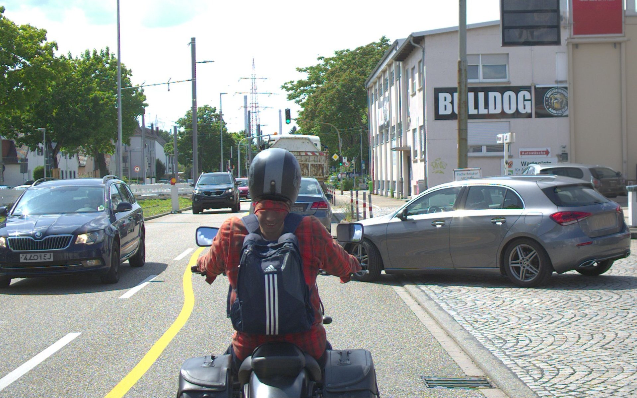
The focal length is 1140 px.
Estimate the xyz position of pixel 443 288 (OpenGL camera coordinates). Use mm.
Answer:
(1682, -1226, -15015)

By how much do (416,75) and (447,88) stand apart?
9.82 metres

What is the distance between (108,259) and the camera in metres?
15.9

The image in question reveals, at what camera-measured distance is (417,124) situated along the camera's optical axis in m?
59.3

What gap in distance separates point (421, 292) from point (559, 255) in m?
1.89

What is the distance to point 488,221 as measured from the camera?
14786 mm

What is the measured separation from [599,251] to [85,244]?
6.90 meters

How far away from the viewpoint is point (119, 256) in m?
16.0

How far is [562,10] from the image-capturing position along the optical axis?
25396mm

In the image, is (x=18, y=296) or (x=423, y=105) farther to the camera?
(x=423, y=105)

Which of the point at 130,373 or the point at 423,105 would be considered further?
the point at 423,105

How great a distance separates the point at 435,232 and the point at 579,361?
634 cm

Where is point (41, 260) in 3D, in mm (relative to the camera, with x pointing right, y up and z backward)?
(-3846, -914, -15909)

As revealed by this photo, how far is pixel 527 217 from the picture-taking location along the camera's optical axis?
1437 centimetres

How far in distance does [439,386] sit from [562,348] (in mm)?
1703

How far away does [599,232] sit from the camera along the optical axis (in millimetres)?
13915

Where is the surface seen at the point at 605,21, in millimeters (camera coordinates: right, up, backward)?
(6458, 3867, -25417)

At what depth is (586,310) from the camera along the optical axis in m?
12.2

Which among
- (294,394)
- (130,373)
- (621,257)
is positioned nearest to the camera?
(294,394)

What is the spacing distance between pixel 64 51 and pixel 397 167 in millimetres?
23279

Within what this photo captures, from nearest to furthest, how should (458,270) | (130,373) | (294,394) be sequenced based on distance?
(294,394)
(130,373)
(458,270)

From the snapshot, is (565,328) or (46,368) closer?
(46,368)

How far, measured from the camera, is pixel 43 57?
5827 cm
